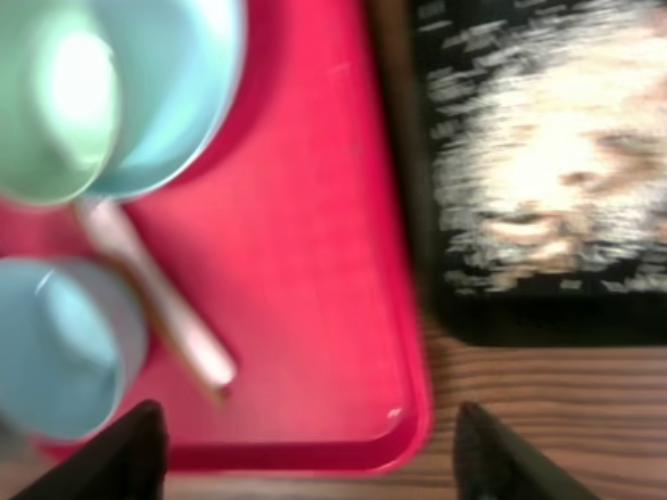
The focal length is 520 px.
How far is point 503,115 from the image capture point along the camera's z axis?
9.82 inches

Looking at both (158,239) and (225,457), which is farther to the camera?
(225,457)

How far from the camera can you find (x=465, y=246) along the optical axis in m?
0.273

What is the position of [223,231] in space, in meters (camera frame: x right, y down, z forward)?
(-0.066, -0.011, 0.304)

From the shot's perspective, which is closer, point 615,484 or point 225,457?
point 615,484

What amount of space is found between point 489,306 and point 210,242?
16.2cm

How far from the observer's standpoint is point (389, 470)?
0.304m

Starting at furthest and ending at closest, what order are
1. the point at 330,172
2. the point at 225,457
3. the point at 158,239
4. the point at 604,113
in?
1. the point at 225,457
2. the point at 158,239
3. the point at 330,172
4. the point at 604,113

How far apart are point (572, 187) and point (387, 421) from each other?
0.551ft

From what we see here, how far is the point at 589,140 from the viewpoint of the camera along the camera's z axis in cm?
24.1

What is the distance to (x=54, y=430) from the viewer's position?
0.324 m

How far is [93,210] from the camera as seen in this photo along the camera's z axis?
31.4cm

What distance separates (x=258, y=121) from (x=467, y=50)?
113 mm

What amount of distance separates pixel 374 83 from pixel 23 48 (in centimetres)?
20.9

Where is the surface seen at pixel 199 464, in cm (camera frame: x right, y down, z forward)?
(-9.0, 14.4, 34.7)

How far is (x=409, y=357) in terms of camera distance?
290mm

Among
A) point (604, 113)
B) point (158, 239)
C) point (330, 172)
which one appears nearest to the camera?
point (604, 113)

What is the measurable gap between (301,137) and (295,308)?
10.0 cm

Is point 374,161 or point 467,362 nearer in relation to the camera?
point 374,161

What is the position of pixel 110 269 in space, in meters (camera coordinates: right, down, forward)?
(-0.144, 0.013, 0.327)

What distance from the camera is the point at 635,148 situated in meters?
0.238

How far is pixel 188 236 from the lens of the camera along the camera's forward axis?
31.1 cm

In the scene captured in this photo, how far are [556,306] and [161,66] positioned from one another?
0.247 meters
